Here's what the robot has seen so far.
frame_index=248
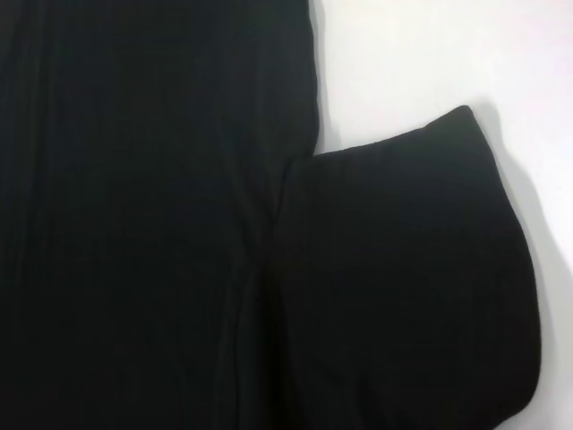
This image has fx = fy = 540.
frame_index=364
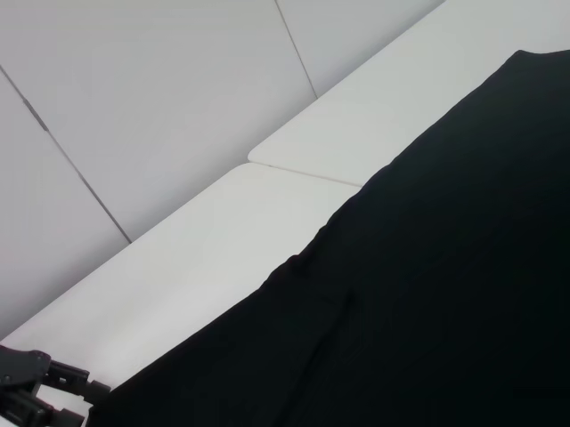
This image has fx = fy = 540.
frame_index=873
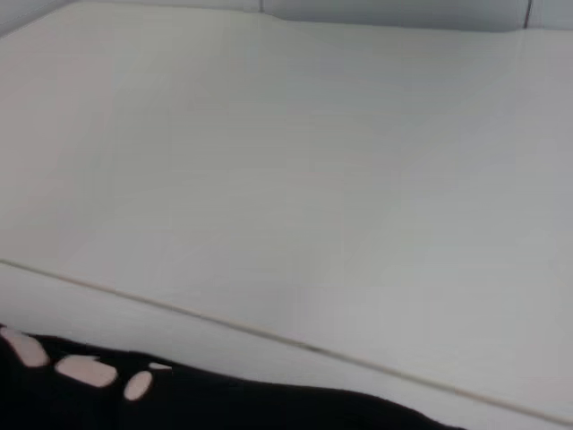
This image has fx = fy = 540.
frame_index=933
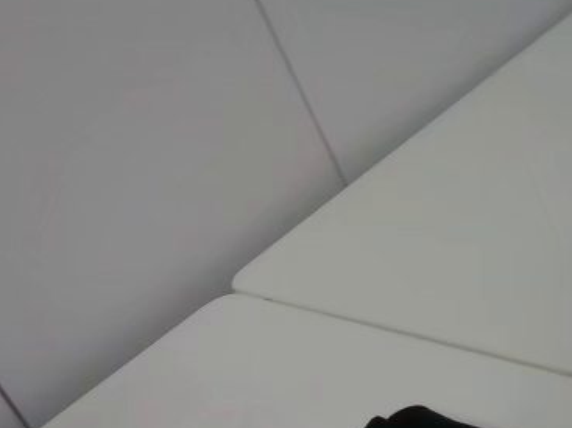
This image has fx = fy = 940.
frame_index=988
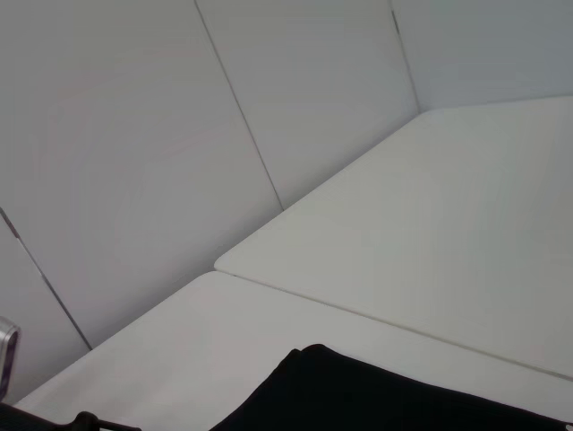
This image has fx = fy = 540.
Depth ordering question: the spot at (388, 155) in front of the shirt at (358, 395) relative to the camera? no
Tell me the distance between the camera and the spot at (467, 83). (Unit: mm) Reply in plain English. Looking through the camera, the spot at (467, 83) is about 1017 millimetres away.
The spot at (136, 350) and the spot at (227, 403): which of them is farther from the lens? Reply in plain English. Between the spot at (227, 403) and the spot at (136, 350), the one that lies farther from the camera is the spot at (136, 350).
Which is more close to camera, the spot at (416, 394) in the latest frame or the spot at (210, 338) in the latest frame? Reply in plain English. Between the spot at (416, 394) in the latest frame and the spot at (210, 338) in the latest frame, the one closer to the camera is the spot at (416, 394) in the latest frame.
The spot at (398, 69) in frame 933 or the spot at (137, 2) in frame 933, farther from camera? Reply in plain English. Between the spot at (137, 2) in frame 933 and the spot at (398, 69) in frame 933, the one that lies farther from the camera is the spot at (398, 69) in frame 933.
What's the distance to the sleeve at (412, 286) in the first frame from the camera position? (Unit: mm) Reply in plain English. The sleeve at (412, 286) in the first frame lies at roughly 214 millimetres from the camera.
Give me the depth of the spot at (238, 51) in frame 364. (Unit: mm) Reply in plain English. Looking through the camera, the spot at (238, 51) in frame 364 is about 815 millimetres away.
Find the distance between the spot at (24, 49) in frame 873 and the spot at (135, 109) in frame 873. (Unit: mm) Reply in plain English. A string stretched from the spot at (24, 49) in frame 873 to the spot at (135, 109) in frame 873 would measure 330 millimetres.
